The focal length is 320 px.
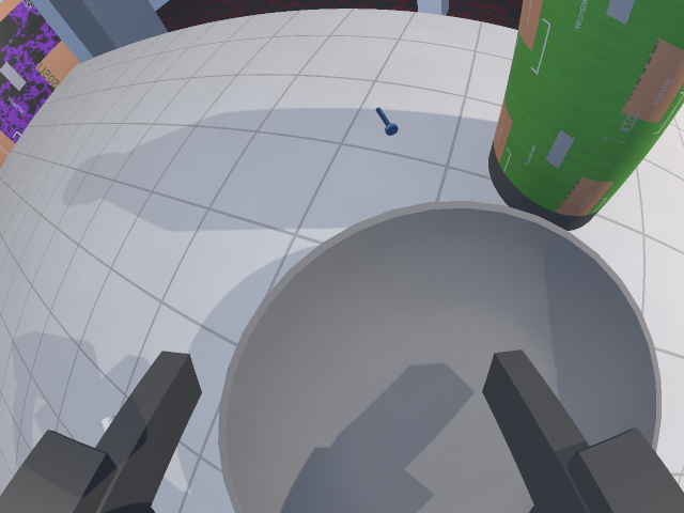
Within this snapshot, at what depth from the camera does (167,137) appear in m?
0.202

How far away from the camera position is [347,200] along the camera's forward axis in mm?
149

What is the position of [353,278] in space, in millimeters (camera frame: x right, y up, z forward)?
(4, -8, 113)

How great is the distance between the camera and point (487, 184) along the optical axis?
139 millimetres

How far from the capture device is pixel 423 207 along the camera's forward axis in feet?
0.342

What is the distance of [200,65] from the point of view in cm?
23.8

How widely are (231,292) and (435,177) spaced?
0.111 m

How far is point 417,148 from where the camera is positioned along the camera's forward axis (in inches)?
6.06

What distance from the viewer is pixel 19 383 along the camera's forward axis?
0.151 m

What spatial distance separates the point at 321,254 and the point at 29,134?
0.644 meters

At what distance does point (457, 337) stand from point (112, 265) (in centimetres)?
19.9

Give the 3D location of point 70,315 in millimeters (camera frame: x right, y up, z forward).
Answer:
(-187, -41, 161)

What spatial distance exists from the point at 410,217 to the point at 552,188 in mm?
59

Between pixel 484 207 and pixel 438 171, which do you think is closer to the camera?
pixel 484 207

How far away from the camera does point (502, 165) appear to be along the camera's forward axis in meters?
0.122

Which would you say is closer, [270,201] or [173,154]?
[270,201]
